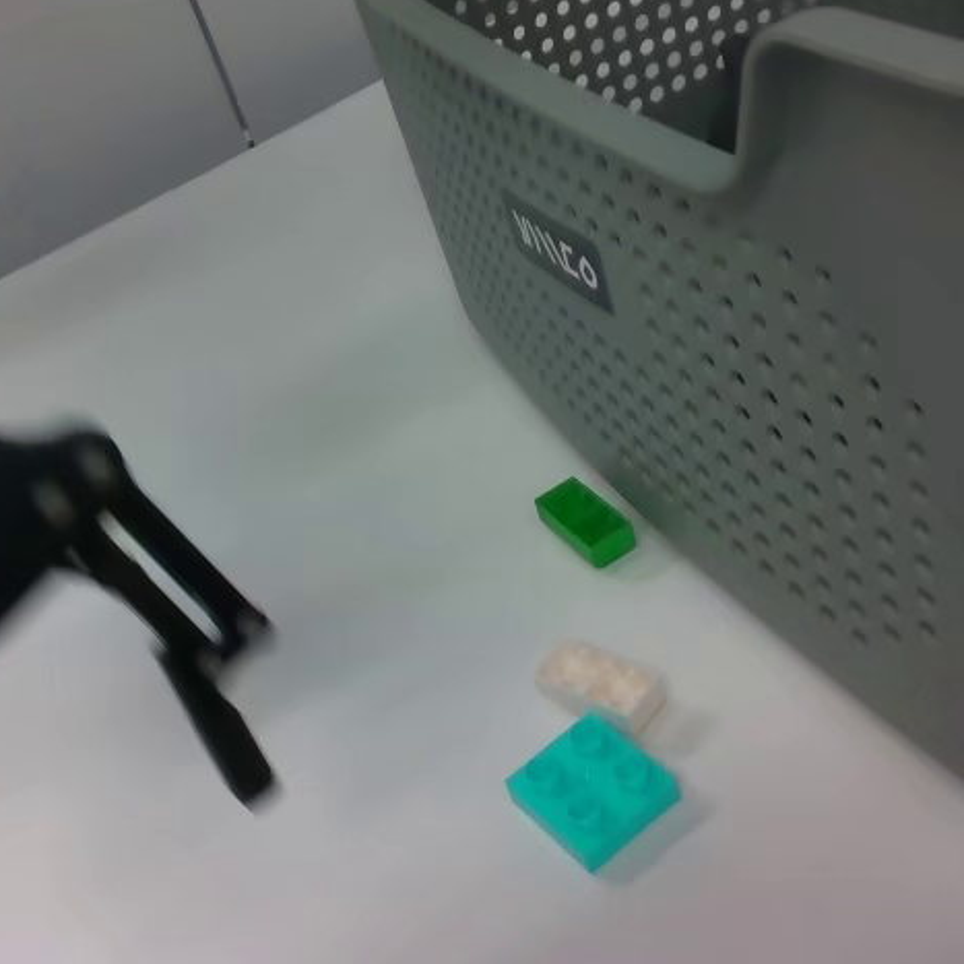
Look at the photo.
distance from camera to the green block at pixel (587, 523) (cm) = 38.7
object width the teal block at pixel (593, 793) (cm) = 3.2
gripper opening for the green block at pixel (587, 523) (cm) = 1.8
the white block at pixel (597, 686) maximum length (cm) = 3.4
